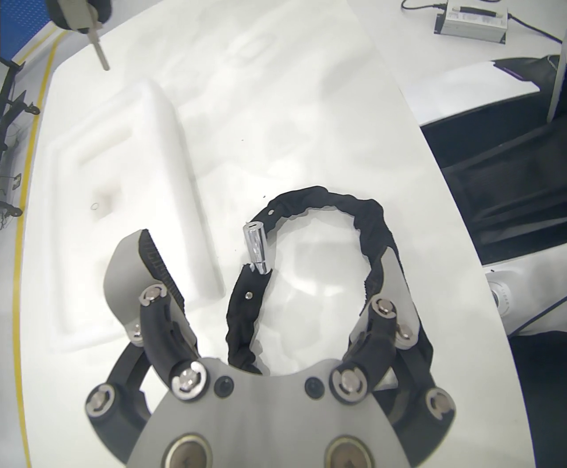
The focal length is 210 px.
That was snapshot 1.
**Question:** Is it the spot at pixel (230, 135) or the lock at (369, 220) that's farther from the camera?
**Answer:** the spot at pixel (230, 135)

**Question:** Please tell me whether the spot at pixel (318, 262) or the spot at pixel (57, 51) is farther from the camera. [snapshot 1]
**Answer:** the spot at pixel (57, 51)

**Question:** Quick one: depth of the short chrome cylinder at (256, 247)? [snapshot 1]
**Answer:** 19.1cm

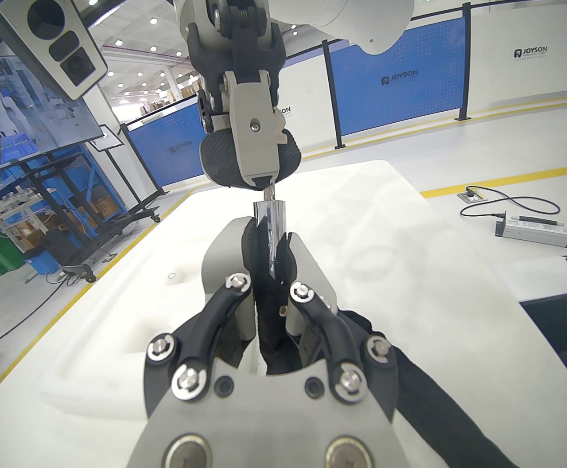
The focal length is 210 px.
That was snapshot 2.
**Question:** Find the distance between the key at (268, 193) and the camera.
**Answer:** 12.0cm

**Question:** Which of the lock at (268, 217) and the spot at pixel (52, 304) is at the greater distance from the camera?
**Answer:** the spot at pixel (52, 304)

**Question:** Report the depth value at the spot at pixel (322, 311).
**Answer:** 8.2cm

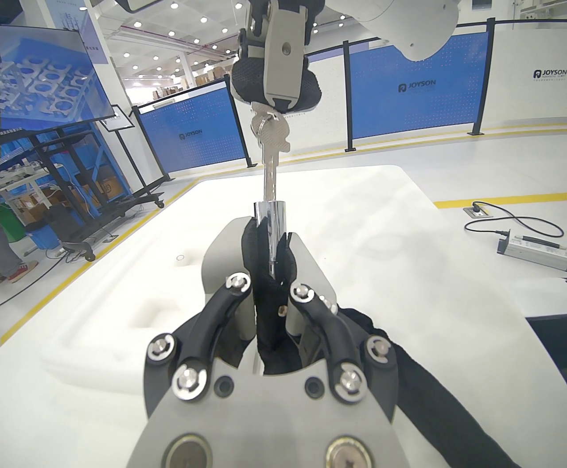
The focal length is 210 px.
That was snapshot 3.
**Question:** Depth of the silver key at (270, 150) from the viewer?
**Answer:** 12.6cm

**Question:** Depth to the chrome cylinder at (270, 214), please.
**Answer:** 12.2cm

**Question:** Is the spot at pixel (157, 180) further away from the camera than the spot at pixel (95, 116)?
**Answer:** yes

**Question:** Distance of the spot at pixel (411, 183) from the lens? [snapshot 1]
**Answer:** 20.0cm

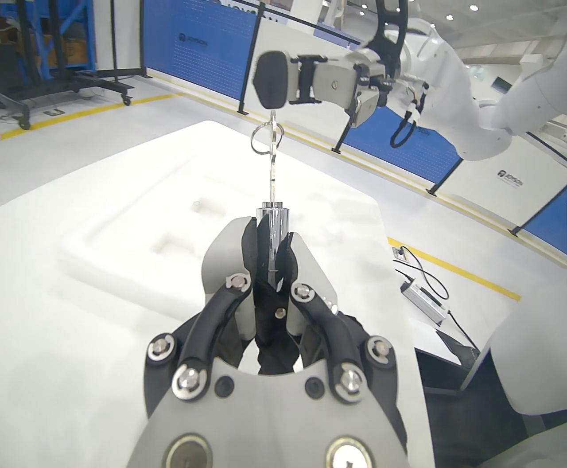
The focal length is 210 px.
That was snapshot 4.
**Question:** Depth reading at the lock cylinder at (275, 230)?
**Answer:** 11.6cm

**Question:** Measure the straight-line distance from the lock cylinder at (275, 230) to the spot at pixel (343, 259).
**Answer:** 31.7cm

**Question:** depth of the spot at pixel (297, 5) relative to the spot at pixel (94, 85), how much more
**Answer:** 45.8cm

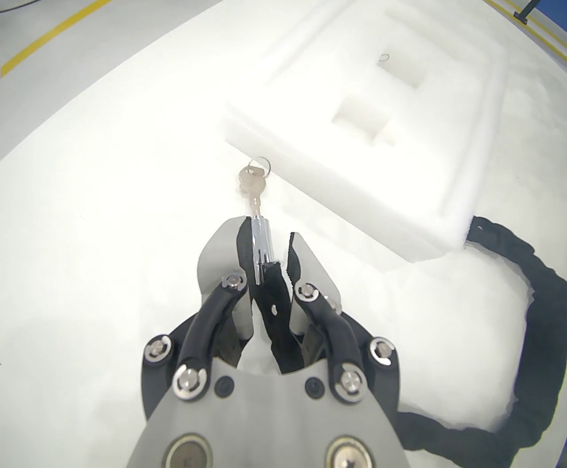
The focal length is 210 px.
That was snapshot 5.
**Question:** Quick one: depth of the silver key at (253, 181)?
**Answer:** 17.7cm

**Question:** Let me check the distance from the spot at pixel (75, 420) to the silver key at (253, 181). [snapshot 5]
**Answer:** 21.1cm

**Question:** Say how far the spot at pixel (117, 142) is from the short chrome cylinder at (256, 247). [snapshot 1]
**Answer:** 24.6cm

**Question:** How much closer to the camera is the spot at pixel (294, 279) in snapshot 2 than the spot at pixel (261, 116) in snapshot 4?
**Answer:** 285.2cm

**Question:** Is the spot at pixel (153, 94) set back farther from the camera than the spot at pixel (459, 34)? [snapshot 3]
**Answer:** yes

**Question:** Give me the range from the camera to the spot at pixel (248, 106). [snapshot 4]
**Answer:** 289.9cm

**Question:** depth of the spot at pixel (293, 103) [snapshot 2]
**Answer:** 263.4cm

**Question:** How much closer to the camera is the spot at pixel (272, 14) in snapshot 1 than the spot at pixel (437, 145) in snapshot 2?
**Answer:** 168.8cm

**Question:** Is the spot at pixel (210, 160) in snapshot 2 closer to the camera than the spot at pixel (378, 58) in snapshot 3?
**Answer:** yes

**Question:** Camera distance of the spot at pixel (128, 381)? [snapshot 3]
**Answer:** 16.1cm

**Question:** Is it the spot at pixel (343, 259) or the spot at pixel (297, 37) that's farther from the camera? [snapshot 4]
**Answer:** the spot at pixel (297, 37)

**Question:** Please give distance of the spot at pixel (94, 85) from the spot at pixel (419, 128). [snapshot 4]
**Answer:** 347.8cm

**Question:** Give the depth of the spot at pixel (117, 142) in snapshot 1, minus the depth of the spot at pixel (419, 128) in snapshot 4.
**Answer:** -219.2cm

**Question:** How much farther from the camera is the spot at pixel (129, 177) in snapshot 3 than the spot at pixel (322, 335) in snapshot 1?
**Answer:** 272.9cm

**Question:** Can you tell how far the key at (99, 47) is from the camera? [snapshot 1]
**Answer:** 19.7cm

